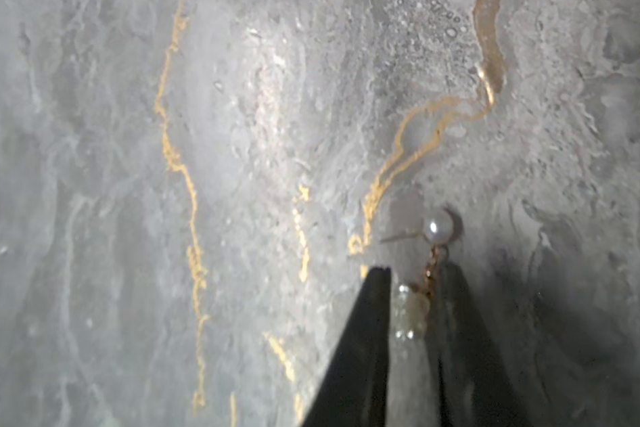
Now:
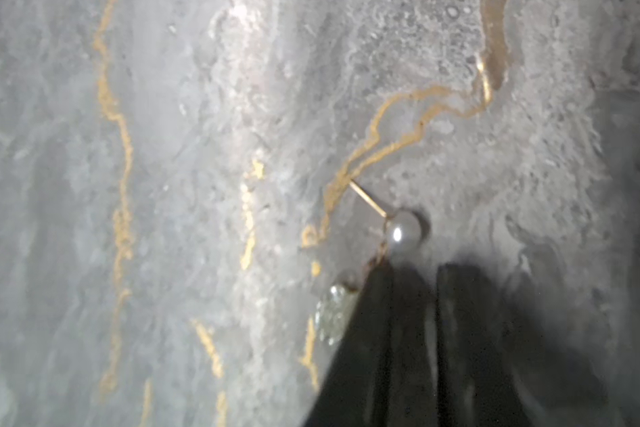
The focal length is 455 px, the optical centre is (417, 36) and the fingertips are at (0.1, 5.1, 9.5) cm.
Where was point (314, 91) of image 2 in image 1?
[343, 119]
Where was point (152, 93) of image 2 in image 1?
[208, 142]
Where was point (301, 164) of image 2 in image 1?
[340, 183]
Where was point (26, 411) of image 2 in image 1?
out of view
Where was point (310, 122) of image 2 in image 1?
[343, 145]
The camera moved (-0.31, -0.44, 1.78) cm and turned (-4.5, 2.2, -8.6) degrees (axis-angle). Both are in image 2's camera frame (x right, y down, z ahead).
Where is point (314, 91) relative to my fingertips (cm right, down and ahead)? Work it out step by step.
Same point in image 1: (343, 119)
Lens distortion: small, but non-square pixels can throw off triangulation
Depth by eye ≈ 10.7 cm
Right of the camera = (x - centre x) * depth / focal length = (314 - 417) * 10.7 / 455 = -2.4 cm
Down from the camera = (y - centre y) * depth / focal length = (91 - 36) * 10.7 / 455 = 1.3 cm
Offset = (right, down, depth) - fingertips = (-2.4, 1.3, 10.7) - (0.1, 5.1, 9.5) = (-2.5, -3.8, 1.2) cm
Between the fingers? no
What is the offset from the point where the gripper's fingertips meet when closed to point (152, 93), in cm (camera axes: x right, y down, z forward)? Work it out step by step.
Same point in image 1: (208, 142)
Lens distortion: small
Without the rotation = (208, 142) rotated by (4.5, -2.2, 8.6) degrees = (178, 73)
Parallax in x = 178 - 152 = 26 px
Pixels from centre = 178 - 417 = -239 px
Depth = (focal length * move right - pixels from centre * move ahead) / parallax = (455 * (-0.31) - (-239) * 1.78) / 26 = (-141.05 - (-425.42)) / 26 = 284.37 / 26 = 10.9 cm
Right of the camera = (x - centre x) * depth / focal length = (152 - 417) * 10.9 / 455 = -6.3 cm
Down from the camera = (y - centre y) * depth / focal length = (93 - 36) * 10.9 / 455 = 1.4 cm
Offset = (right, down, depth) - fingertips = (-6.3, 1.4, 10.9) - (0.1, 5.1, 9.5) = (-6.4, -3.7, 1.4) cm
Between the fingers? no
